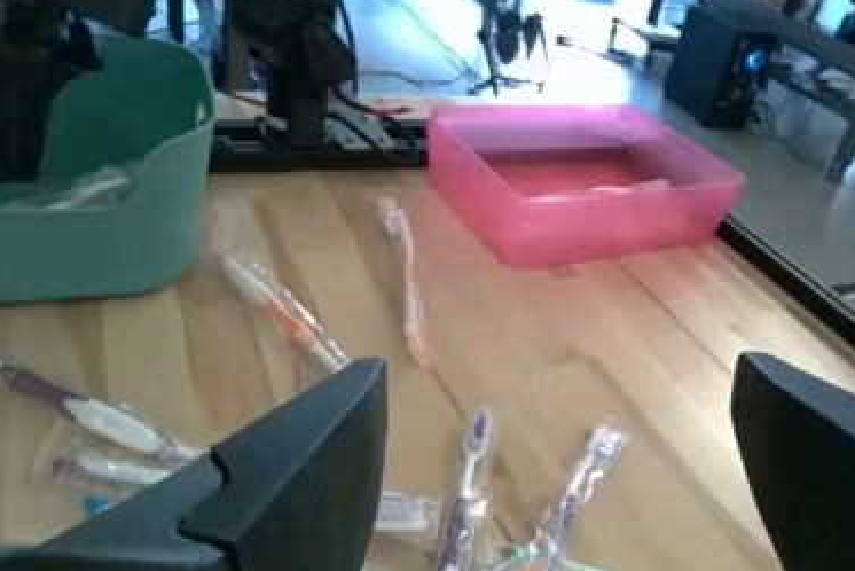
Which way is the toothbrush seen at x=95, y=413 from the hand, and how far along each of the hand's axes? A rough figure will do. Left by 0.23 m / down by 0.15 m / forward by 0.24 m.
